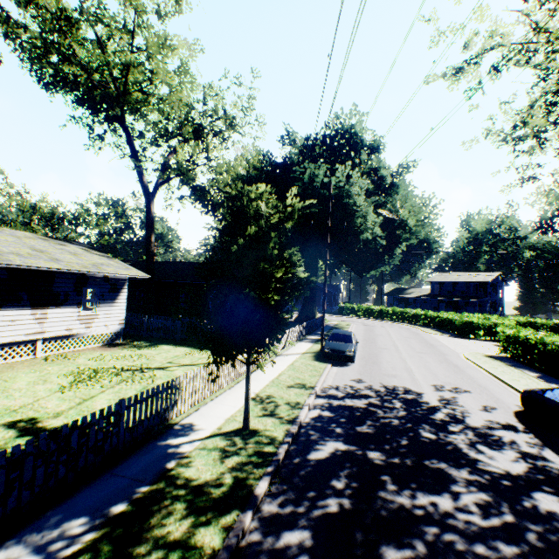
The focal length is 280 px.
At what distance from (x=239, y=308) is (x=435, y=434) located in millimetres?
7145

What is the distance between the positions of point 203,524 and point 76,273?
612 inches

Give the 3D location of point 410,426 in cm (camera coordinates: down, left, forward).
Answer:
(470, -420, 892)

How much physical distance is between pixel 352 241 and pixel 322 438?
25895 millimetres

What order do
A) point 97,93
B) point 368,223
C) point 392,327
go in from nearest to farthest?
point 97,93, point 368,223, point 392,327

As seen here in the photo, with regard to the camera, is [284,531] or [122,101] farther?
[122,101]

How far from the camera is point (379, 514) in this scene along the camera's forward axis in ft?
17.3

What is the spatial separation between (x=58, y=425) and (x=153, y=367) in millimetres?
5915

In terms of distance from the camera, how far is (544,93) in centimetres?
1569

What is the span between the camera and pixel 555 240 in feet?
245

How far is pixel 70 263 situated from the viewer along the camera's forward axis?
49.2ft

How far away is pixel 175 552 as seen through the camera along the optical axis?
164 inches

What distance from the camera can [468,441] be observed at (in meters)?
8.20

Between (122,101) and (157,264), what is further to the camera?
(157,264)

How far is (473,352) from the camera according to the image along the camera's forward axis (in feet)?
73.2

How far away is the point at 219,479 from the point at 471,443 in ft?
23.6

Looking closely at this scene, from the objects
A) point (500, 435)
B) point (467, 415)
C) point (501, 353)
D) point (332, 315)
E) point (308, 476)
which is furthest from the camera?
point (332, 315)

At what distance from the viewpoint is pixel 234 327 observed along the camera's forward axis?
23.8ft

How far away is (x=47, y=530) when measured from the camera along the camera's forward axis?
14.4 ft

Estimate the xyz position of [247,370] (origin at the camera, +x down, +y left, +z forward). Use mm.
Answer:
(2605, 910, 7977)

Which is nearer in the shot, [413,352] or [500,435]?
[500,435]

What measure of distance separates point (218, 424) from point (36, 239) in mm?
17001

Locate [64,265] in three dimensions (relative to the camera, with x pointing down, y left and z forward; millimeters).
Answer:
(-737, 11013, 14297)
